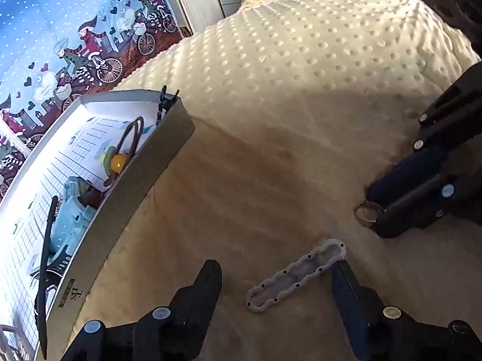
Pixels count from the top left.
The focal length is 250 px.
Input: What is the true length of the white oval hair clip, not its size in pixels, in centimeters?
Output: Approx. 5.9 centimeters
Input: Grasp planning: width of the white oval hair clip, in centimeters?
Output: Approx. 1.3 centimeters
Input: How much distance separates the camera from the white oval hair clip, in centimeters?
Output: Approx. 12.0 centimeters
